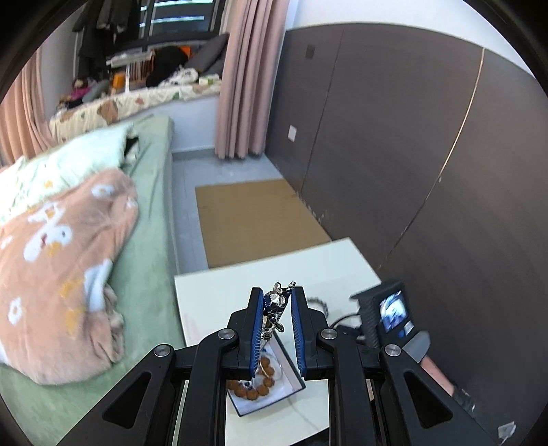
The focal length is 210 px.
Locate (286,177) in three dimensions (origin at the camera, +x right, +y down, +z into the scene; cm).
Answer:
(8.0, -46.5, 155.9)

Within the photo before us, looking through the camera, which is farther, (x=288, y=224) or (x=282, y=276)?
(x=288, y=224)

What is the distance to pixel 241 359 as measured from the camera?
0.066m

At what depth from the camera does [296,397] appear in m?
0.272

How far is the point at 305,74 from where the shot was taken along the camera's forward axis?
40.81 inches

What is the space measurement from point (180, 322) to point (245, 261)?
668 mm

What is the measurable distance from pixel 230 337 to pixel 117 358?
0.347 meters

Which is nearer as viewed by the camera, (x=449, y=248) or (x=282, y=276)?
(x=282, y=276)

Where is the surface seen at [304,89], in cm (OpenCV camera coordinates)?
(18.5, -93.7, 108.3)

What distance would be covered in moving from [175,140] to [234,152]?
0.514 m

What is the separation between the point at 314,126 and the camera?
111.0 cm

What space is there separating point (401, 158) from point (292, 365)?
2.574 feet

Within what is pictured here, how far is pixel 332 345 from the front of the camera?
6.8 centimetres

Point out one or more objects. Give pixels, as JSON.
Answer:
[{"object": "shiny silver chain", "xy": [272, 319]}]

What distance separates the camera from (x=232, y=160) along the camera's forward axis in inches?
66.22

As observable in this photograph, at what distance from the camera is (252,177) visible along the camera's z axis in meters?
1.538

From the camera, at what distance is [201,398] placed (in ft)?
0.144

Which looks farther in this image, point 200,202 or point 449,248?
point 200,202
